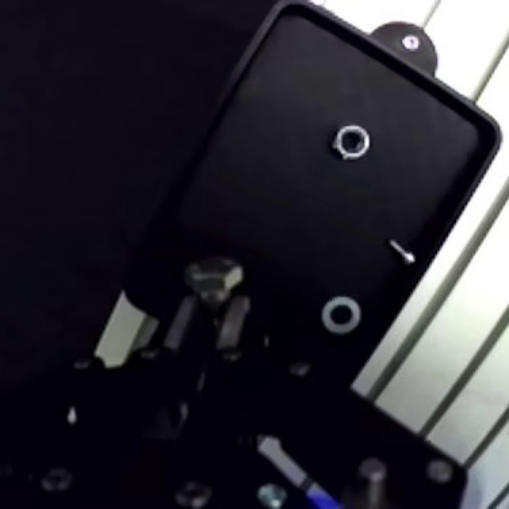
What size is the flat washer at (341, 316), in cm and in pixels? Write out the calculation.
True size ≈ 2.4 cm
Edges: (321, 316), (360, 316)
Size in the image = 360 - 321 = 39 px
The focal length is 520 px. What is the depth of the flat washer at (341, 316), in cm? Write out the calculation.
Distance from the camera = focal length * true size / size in the image = 520 * 2.4 / 39 = 32.0 cm
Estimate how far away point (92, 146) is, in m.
1.207
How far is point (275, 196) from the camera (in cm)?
29.6
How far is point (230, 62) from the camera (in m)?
1.180
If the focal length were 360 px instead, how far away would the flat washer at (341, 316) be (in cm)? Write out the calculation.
Distance from the camera = focal length * true size / size in the image = 360 * 2.4 / 39 = 22.2 cm
